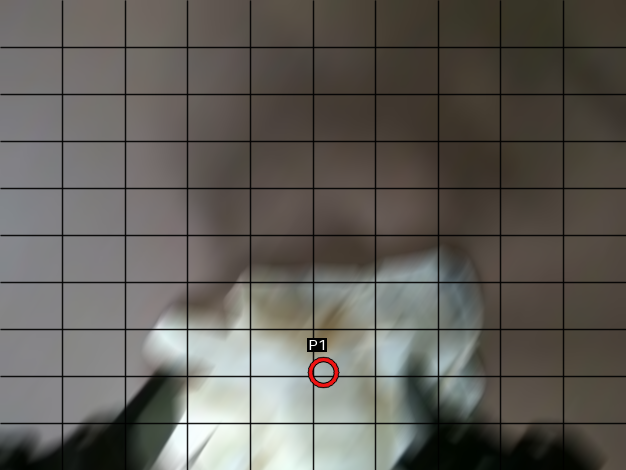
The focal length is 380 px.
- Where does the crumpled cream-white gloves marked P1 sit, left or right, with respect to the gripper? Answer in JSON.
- {"estimate": "right"}
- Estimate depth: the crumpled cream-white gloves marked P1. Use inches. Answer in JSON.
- {"estimate_in": 6.0}
